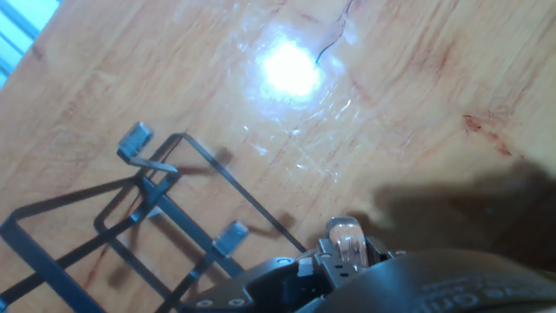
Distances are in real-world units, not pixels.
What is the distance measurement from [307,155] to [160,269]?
0.178m

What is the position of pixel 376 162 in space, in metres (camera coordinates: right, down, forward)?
(0.082, 0.004, 0.348)

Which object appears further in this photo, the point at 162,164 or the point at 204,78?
the point at 204,78

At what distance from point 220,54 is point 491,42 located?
0.233 meters

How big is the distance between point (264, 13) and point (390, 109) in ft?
0.458

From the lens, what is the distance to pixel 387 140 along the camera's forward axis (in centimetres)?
34.6

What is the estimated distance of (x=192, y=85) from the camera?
14.21 inches

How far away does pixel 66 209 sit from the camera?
38.1 centimetres

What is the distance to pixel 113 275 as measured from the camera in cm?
38.1

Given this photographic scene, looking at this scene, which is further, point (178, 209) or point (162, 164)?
point (178, 209)

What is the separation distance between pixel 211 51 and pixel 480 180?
263mm

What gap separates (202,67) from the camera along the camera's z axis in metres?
0.359

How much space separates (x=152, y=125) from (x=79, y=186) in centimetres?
9.4

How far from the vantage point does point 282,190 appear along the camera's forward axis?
35.9cm

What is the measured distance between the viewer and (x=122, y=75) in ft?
1.204

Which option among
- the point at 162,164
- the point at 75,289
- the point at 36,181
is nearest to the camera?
the point at 75,289

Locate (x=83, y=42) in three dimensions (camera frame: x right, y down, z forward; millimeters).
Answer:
(-186, -108, 369)

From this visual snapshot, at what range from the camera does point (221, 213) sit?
0.366 m

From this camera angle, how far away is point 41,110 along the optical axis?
378 millimetres

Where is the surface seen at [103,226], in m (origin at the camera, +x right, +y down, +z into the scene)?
(-0.172, 0.066, 0.379)

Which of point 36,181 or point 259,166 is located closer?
point 259,166

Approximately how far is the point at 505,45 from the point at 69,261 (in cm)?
38.5

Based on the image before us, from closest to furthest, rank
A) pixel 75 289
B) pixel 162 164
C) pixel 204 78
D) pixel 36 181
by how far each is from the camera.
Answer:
pixel 75 289 < pixel 162 164 < pixel 204 78 < pixel 36 181
